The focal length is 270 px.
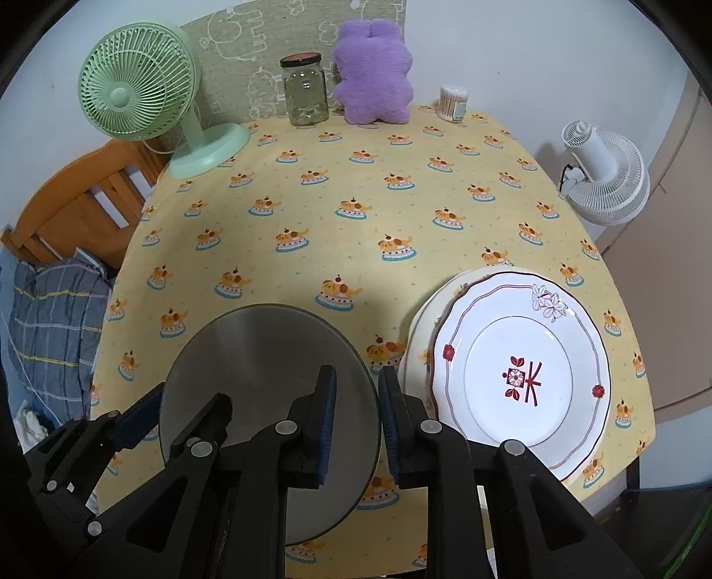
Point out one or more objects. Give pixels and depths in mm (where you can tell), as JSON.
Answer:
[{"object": "glass jar", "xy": [305, 89]}, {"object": "green desk fan", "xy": [138, 84]}, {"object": "white floor fan", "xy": [600, 178]}, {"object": "yellow-clothed table", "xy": [356, 214], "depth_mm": 312}, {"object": "cream plate", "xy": [418, 338], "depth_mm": 197}, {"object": "grey bowl", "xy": [258, 356], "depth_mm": 153}]

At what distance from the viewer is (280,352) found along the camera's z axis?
15.0 centimetres

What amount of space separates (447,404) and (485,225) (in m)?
0.234

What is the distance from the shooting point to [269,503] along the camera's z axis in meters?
0.050

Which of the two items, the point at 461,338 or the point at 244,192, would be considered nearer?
the point at 461,338

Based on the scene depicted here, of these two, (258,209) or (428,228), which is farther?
(258,209)

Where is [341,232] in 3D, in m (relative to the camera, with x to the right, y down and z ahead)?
(-0.014, -0.081, 0.299)

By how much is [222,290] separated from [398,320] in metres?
0.186

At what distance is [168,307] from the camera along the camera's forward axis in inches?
10.40

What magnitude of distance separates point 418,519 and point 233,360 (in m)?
0.187

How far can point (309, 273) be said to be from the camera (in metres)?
0.276

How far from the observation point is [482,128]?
0.423 m

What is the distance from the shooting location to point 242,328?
0.488 ft

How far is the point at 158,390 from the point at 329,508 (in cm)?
11.7

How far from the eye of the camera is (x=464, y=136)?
403mm

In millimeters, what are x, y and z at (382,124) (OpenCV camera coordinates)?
(52, -328, 421)

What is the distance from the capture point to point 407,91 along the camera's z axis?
36.5 cm

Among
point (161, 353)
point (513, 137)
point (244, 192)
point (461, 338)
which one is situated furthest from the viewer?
point (513, 137)
